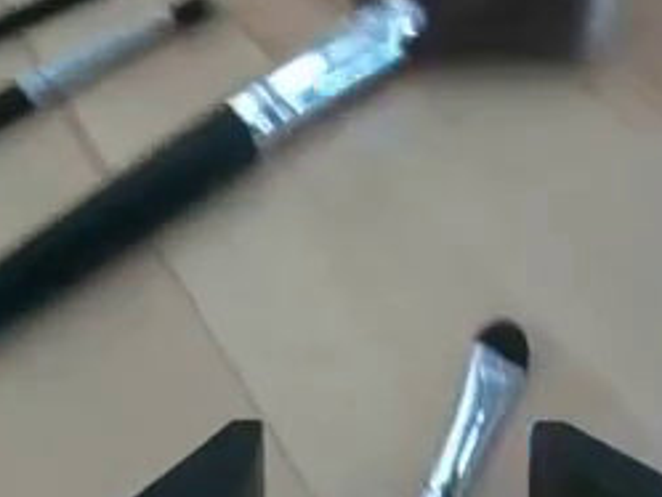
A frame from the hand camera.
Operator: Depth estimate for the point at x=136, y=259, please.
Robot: about 16.4cm
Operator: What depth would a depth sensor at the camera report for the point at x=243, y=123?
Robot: about 17.1cm
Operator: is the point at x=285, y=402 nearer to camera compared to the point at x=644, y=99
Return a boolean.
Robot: true
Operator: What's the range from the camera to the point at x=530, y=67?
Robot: about 16.8cm
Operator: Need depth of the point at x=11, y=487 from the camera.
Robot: about 13.7cm
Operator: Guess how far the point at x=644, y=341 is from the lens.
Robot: about 12.4cm
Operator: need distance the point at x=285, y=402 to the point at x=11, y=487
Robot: about 4.8cm
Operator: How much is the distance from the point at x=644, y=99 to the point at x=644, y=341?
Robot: about 5.1cm
